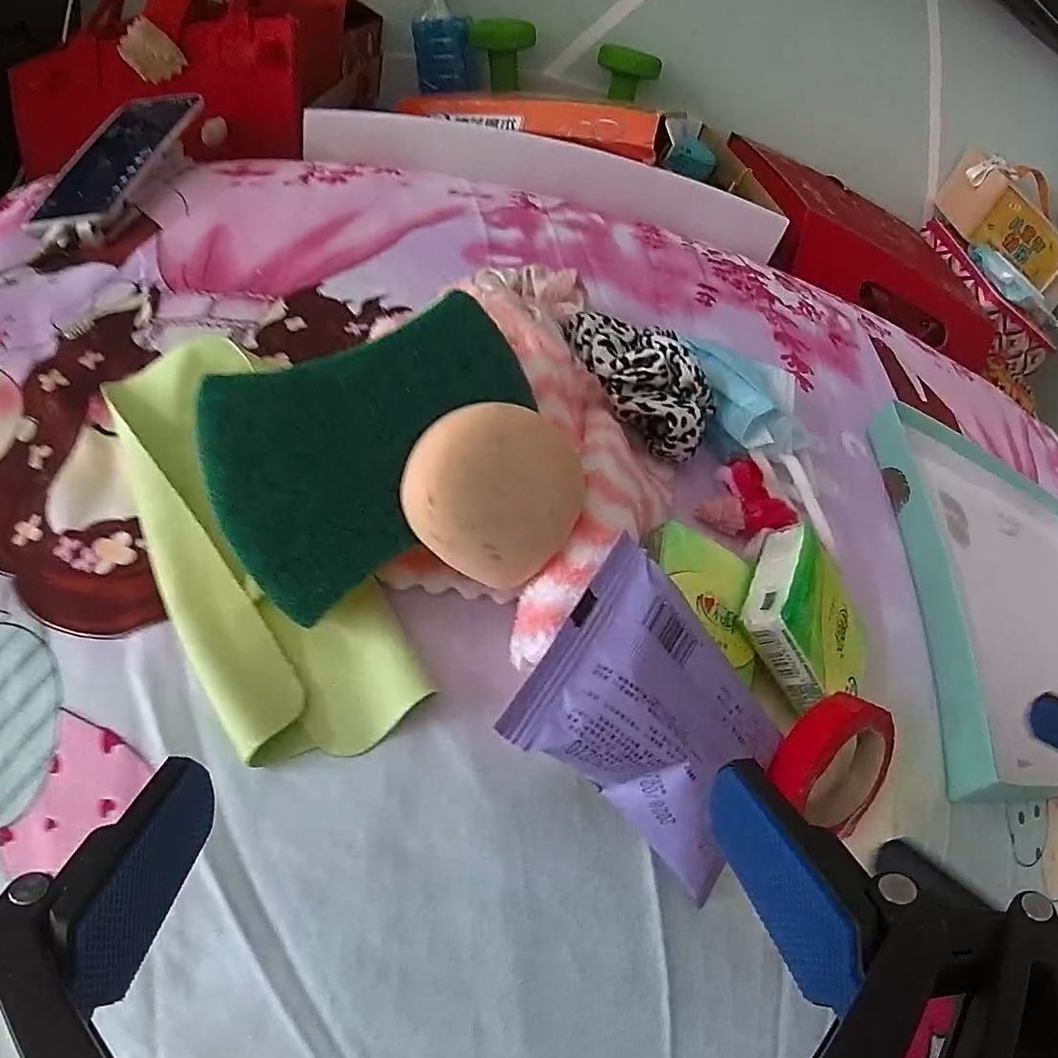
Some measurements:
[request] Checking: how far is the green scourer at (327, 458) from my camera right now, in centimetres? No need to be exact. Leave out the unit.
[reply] 15
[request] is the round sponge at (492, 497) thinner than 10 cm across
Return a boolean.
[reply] true
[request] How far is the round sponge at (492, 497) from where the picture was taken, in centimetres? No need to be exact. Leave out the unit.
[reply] 16
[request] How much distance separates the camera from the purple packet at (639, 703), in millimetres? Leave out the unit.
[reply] 137
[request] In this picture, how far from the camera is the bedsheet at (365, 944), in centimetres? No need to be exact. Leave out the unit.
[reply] 14
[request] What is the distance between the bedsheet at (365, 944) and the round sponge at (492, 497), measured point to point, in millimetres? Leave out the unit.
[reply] 128
